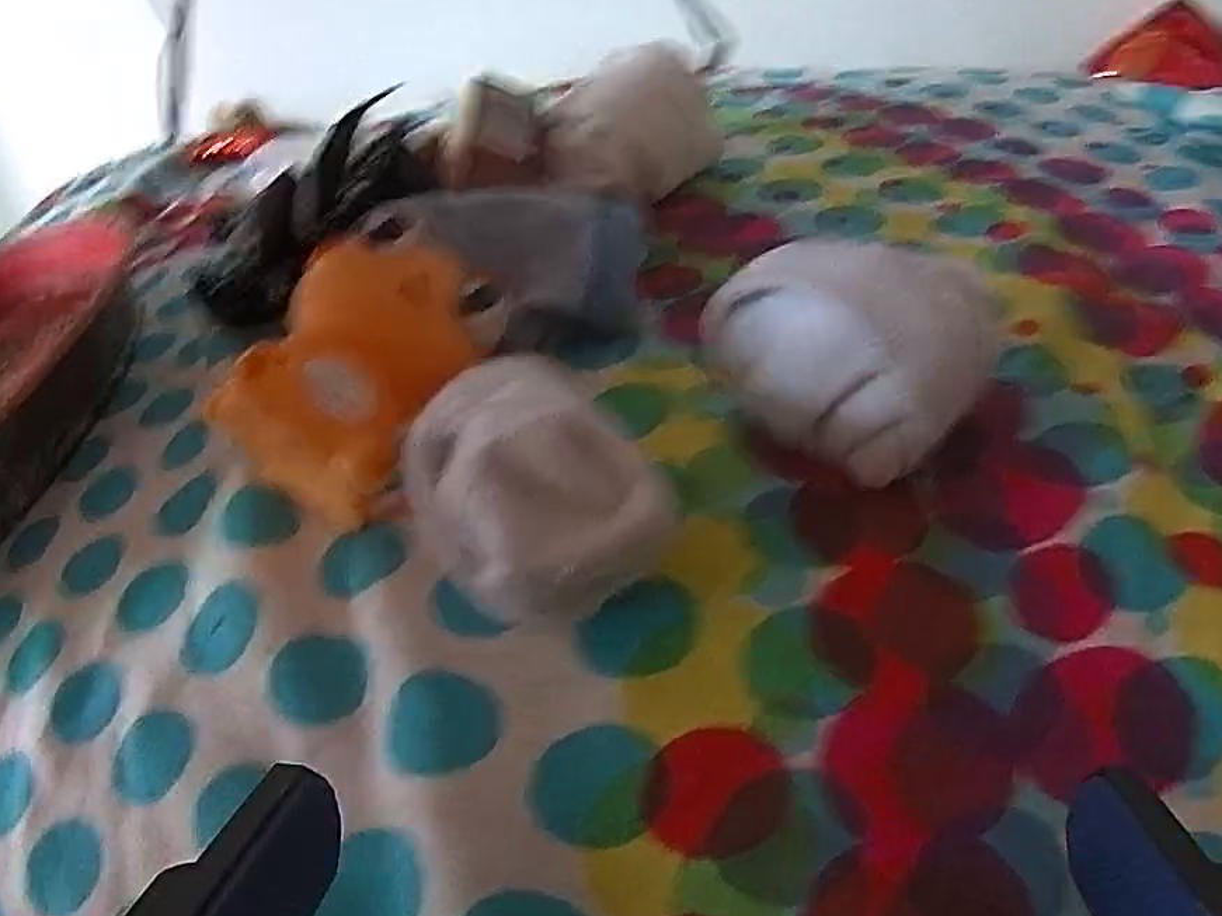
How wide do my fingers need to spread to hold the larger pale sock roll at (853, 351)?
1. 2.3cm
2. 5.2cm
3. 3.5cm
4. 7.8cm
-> 2. 5.2cm
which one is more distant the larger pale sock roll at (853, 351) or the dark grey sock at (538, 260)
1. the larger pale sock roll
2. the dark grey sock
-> 2. the dark grey sock
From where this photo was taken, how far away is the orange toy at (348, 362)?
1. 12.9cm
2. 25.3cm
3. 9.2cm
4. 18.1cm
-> 4. 18.1cm
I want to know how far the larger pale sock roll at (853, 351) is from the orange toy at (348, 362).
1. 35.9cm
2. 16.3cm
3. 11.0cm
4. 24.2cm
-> 3. 11.0cm
